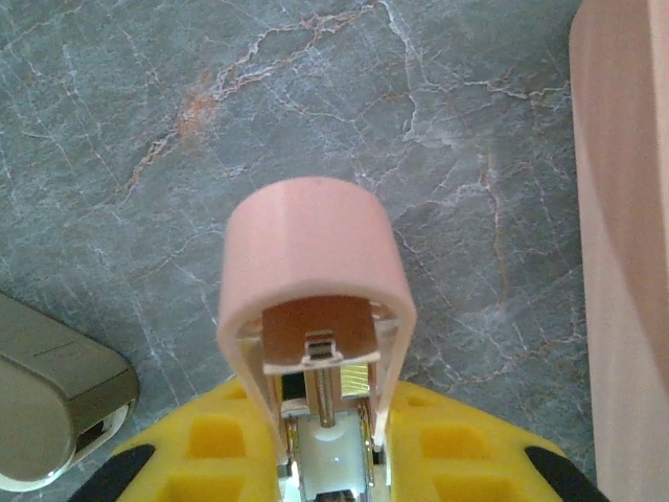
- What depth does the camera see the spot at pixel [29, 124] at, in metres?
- Approximately 0.124m.
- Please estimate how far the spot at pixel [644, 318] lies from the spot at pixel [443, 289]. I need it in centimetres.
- Approximately 4.7cm.
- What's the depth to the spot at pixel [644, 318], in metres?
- Approximately 0.074m.
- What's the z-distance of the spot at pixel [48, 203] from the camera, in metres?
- Approximately 0.124m.
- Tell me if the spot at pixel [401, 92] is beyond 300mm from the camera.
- No.
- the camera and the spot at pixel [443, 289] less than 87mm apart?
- No.
